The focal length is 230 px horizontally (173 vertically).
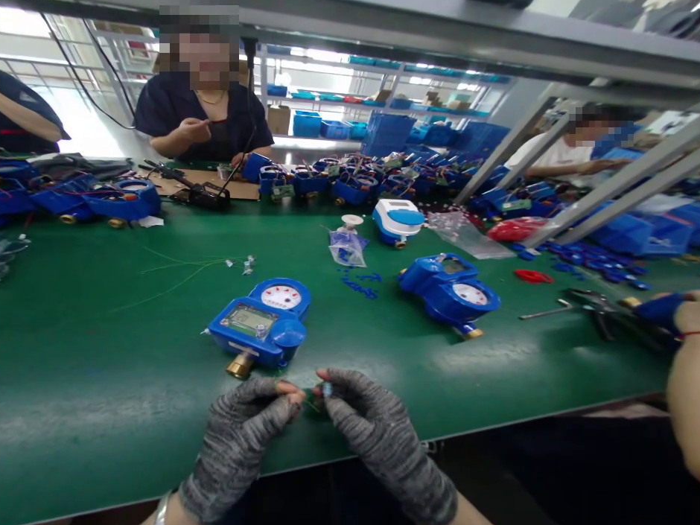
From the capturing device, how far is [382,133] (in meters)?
4.135

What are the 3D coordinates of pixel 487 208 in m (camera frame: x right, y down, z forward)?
(0.491, -0.265, 0.978)

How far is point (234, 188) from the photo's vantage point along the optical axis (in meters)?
0.726

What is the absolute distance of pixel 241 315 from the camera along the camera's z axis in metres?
0.272

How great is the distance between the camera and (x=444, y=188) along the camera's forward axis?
3.382ft

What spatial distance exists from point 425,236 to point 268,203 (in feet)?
1.681

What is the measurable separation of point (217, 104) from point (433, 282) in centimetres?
115.6

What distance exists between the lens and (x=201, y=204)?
0.619 m

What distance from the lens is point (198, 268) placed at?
0.438 metres

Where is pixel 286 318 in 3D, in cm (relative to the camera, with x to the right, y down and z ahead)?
(-8.0, 9.2, 27.7)

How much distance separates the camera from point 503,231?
0.799 meters

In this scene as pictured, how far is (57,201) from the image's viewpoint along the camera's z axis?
1.348 feet

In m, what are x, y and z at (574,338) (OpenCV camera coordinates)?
(0.433, 0.199, 0.559)

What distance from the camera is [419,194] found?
0.995 m

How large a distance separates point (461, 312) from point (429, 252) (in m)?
0.286

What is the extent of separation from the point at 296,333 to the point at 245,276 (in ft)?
0.855
